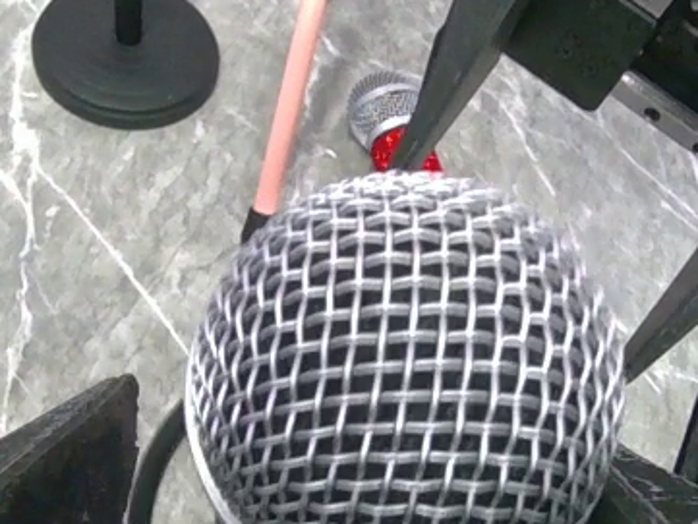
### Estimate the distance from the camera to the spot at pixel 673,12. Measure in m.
0.253 metres.

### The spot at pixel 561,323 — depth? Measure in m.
0.099 metres.

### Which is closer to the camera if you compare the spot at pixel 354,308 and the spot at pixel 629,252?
The spot at pixel 354,308.

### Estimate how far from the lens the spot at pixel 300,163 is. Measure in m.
0.536 metres.

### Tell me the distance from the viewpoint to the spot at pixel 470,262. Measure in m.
0.099 metres.

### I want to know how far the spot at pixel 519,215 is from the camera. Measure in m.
0.104 metres.

